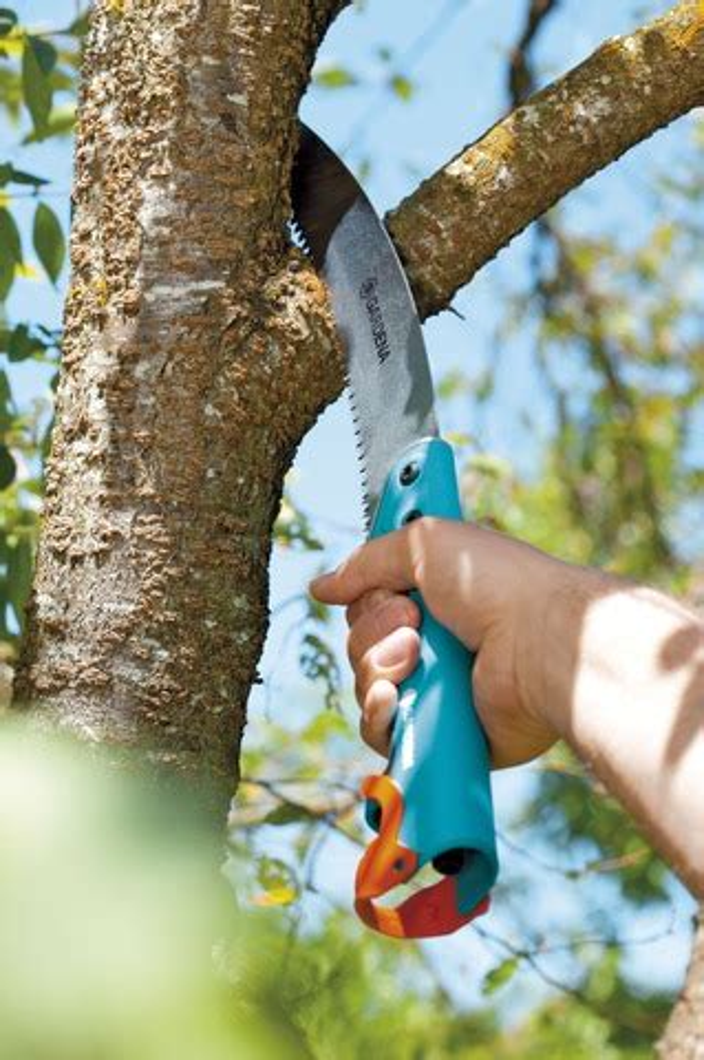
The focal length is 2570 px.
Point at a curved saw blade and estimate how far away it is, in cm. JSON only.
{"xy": [367, 312], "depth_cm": 120.1}
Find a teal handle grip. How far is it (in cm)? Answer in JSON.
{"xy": [433, 743], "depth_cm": 107.9}
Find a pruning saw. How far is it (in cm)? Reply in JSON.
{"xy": [404, 491], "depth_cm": 118.0}
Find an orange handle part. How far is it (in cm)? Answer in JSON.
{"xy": [396, 873], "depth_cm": 104.7}
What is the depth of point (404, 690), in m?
1.116
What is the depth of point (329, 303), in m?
1.186
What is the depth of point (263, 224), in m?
1.168
